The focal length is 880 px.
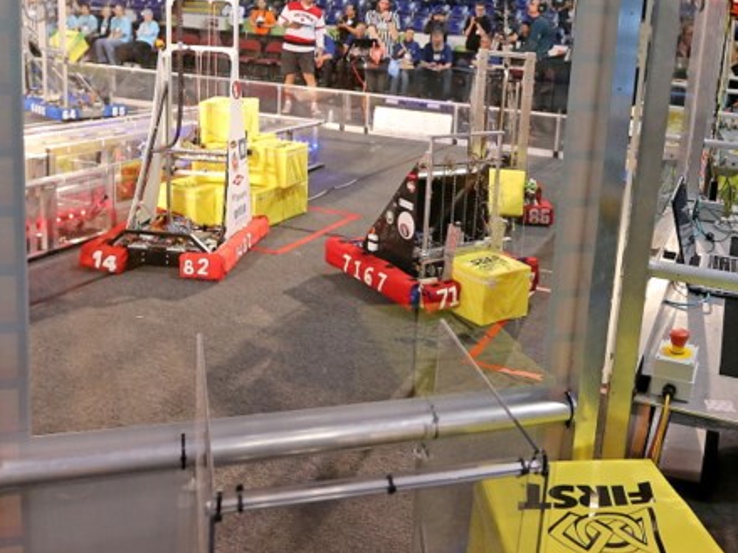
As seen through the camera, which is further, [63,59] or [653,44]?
[63,59]

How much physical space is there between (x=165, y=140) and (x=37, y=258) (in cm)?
134

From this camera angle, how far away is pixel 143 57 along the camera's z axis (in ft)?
54.4

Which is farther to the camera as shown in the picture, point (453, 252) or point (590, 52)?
point (453, 252)

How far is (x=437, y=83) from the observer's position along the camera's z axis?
45.5 ft

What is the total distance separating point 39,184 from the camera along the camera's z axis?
6.84m

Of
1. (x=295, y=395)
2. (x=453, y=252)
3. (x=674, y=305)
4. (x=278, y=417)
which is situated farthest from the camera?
(x=453, y=252)

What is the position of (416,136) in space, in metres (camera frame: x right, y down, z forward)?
(0.72, -2.11, 13.24)

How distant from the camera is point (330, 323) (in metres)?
5.88

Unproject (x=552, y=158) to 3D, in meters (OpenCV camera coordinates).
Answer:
(2.56, -1.64, 12.06)

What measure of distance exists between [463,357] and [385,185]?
8.11 metres

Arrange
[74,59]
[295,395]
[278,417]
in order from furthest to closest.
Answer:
[74,59]
[295,395]
[278,417]

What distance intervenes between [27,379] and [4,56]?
2.33ft

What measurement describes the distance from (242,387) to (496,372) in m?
2.45

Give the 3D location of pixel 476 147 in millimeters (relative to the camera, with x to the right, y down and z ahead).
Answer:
(911, -1091, 7348)

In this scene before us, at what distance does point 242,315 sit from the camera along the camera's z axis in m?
5.98

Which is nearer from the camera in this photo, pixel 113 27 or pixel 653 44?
pixel 653 44

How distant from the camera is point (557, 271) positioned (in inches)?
104

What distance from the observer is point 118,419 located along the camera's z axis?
4.44 meters

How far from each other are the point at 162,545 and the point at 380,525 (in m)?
1.76

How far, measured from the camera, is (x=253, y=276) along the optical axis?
22.3ft

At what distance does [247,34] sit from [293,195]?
8946 mm

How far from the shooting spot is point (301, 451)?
2.13 meters
